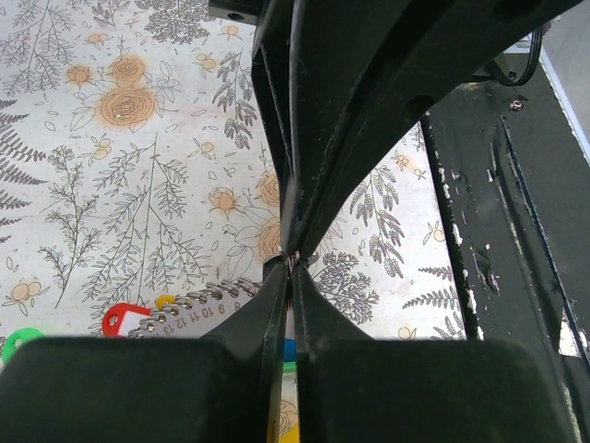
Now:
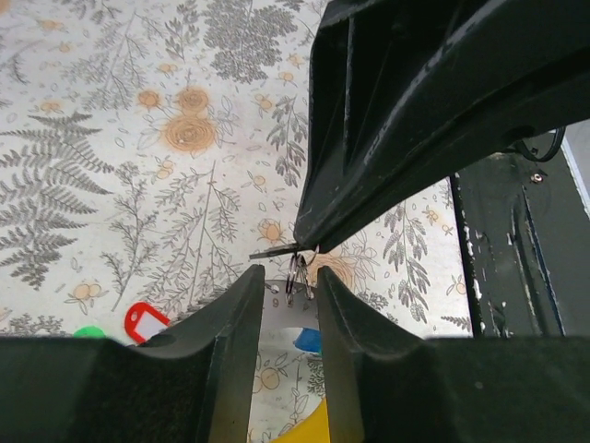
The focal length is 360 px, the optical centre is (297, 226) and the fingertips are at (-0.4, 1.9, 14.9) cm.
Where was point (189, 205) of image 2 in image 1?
[132, 184]
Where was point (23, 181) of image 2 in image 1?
out of view
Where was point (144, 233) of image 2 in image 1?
[84, 221]
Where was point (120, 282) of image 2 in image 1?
[61, 277]
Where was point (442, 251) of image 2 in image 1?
[415, 198]
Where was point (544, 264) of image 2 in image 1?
[530, 197]
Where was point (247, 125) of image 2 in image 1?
[190, 89]
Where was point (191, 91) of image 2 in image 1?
[125, 61]
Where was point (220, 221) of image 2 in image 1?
[167, 197]
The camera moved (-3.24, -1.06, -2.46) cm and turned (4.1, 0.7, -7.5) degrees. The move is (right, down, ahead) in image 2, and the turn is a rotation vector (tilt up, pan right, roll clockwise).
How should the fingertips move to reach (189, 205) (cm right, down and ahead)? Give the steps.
Match in image 1: (132, 184)
Lens distortion: small
With the camera's turn undone = (132, 184) rotated by (-4.1, -0.7, 7.5) degrees = (133, 188)
Disparity in x = 133 − 189 = -56 px
Pixels from centre = 133 − 297 = -164 px
Depth = (focal length × move right − pixels from centre × move ahead) / disparity = (360 × (-3.24) − (-164) × (-2.46)) / (-56) = (-1166.4 − 403.44) / (-56) = -1569.84 / (-56) = 28.0 cm
Right of the camera = (x − centre x) × depth / focal length = (189 − 297) × 28.0 / 360 = -8.4 cm
Down from the camera = (y − centre y) × depth / focal length = (205 − 226) × 28.0 / 360 = -1.6 cm
From the fingertips = (right, down, depth) − fingertips = (-8.4, -1.6, 28.0) − (-0.4, 1.9, 14.9) = (-8.0, -3.5, 13.1) cm
Between the fingers? no
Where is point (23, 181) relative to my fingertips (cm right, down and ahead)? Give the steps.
Match in image 1: out of view, so can't triangulate
Depth by eye ≈ 26.5 cm
Right of the camera ≈ -20.5 cm
Down from the camera ≈ -3.4 cm
From the fingertips = (right, down, depth) − fingertips = (-20.5, -3.4, 26.5) − (-0.4, 1.9, 14.9) = (-20.1, -5.3, 11.6) cm
Between the fingers? no
